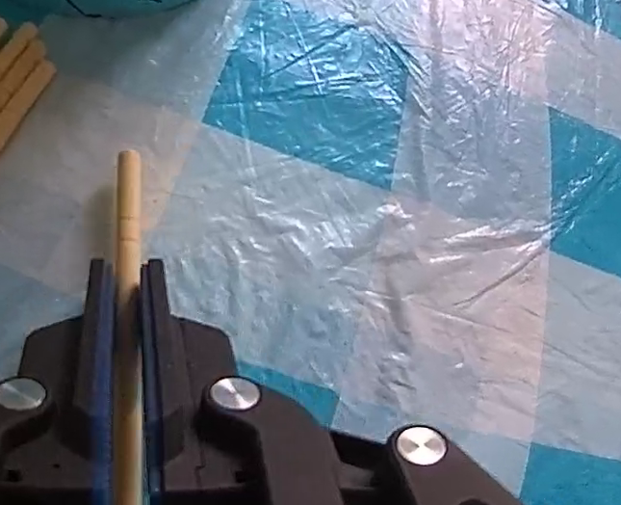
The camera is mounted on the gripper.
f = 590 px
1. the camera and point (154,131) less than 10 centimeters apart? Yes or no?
No
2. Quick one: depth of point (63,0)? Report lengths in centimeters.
Approximately 14.6 centimeters.
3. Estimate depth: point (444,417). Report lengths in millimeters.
Around 141 millimeters.
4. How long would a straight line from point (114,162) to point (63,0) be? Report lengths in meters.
About 0.053 meters, straight-line.
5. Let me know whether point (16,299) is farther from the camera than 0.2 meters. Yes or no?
No
